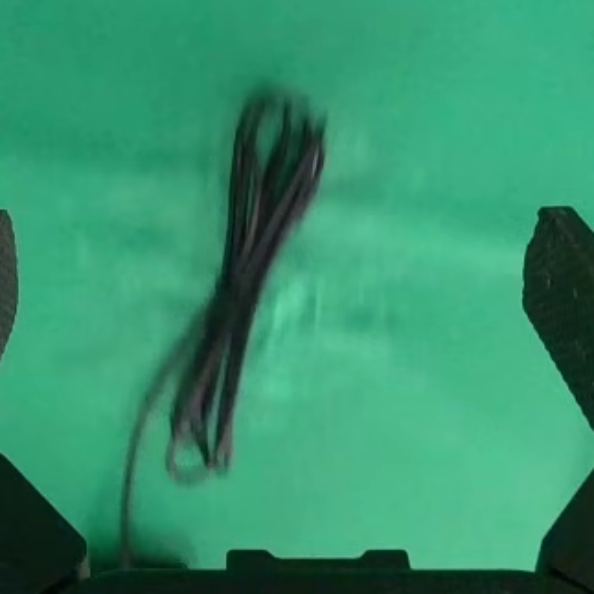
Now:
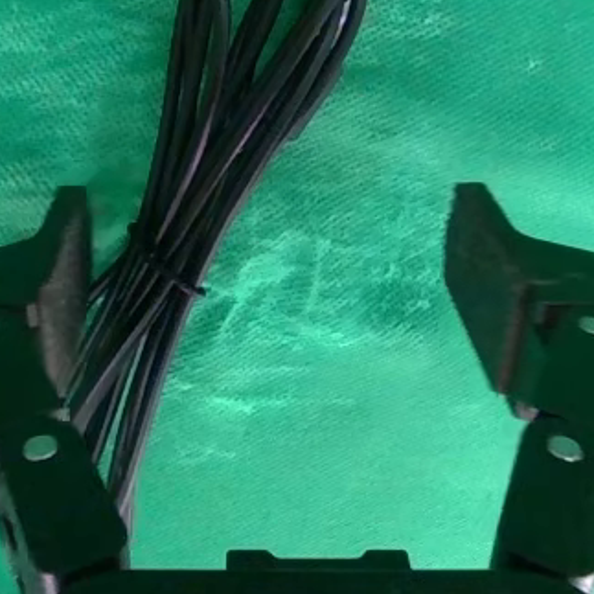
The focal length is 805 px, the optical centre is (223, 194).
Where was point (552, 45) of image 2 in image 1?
[415, 174]
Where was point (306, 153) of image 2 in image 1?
[288, 247]
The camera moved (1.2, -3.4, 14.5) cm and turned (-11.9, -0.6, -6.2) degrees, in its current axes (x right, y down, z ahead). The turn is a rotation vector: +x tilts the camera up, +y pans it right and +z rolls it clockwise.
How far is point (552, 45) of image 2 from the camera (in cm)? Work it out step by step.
Same point in image 1: (415, 174)
Lens distortion: small
Without the rotation = (415, 174) rotated by (11.9, 0.6, 6.2) degrees = (439, 26)
Shift in x = 439 - 552 = -113 px
Pixels from centre = 439 - 223 = 216 px
Depth = (focal length * move right - pixels from centre * move ahead) / shift = (805 * 1.2 - 216 * 14.5) / (-113) = (966 - 3132) / (-113) = -2166 / (-113) = 19.2 cm
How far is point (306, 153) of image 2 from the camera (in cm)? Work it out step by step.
Same point in image 1: (288, 247)
Lens distortion: small
Without the rotation = (288, 247) rotated by (11.9, 0.6, 6.2) degrees = (300, 87)
Shift in y = 87 - 153 = -66 px
Pixels from centre = 87 - 194 = -107 px
Depth = (focal length * move down - pixels from centre * move ahead) / shift = (805 * (-3.4) - (-107) * 14.5) / (-66) = (-2737 - (-1551.5)) / (-66) = -1185.5 / (-66) = 18.0 cm
